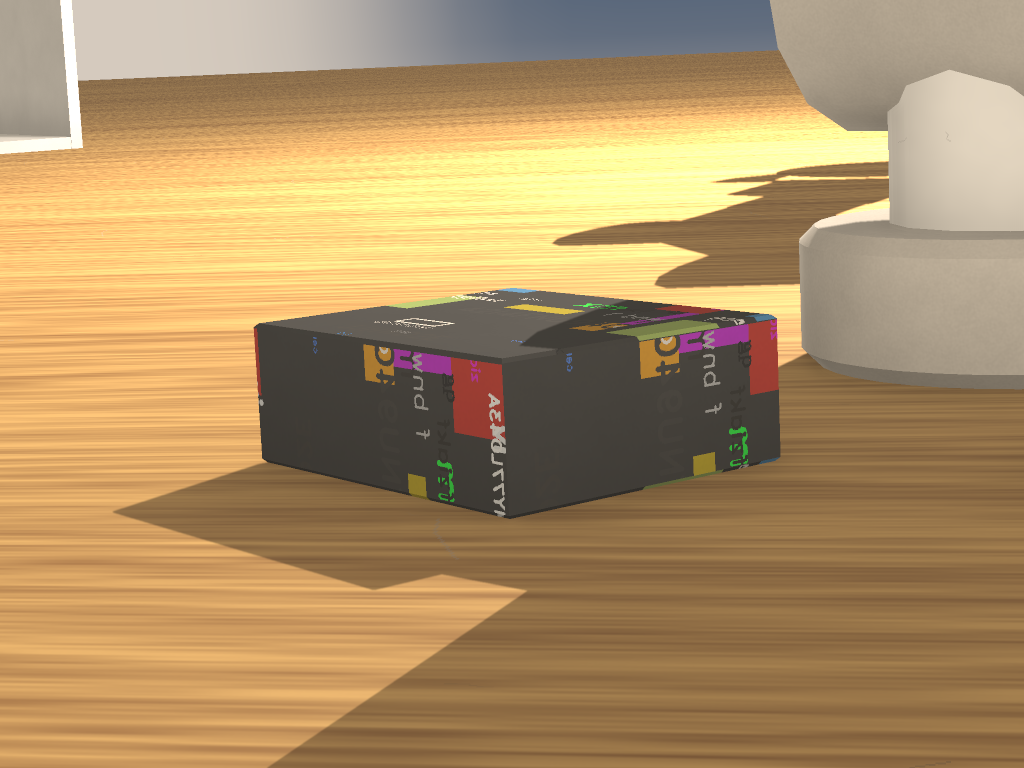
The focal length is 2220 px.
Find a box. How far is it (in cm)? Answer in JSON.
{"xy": [519, 397], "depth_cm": 40.5}
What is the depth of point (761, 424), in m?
0.44
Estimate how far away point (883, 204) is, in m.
1.01
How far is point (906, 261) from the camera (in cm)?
52.1
